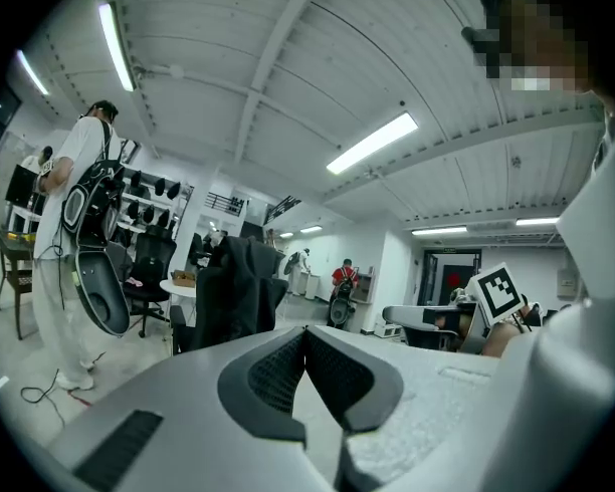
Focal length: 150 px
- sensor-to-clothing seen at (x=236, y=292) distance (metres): 0.6
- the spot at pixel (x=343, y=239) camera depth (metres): 4.4
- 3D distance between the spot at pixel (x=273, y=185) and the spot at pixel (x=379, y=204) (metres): 2.4
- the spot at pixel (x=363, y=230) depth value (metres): 3.9
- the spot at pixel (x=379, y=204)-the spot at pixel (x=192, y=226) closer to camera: spot at pixel (x=192, y=226)
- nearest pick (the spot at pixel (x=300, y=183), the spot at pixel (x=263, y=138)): spot at pixel (x=263, y=138)
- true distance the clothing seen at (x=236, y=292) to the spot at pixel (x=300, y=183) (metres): 3.1
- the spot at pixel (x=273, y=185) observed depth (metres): 3.0
